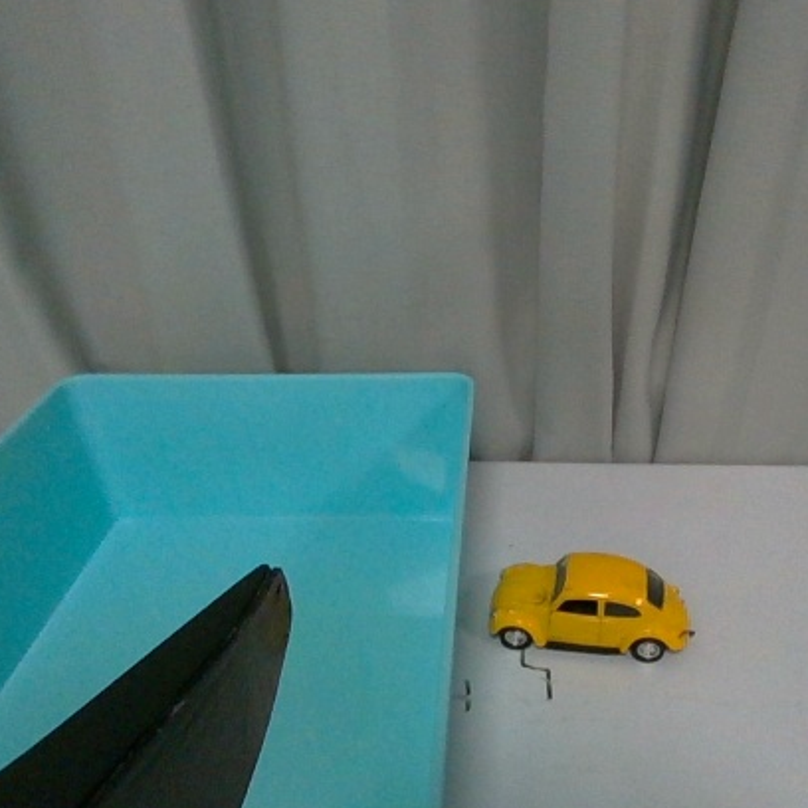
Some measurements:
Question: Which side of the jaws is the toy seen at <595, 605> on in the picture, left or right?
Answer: right

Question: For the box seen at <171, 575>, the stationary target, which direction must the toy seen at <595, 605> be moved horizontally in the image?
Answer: left

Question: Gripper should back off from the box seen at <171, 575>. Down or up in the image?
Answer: up

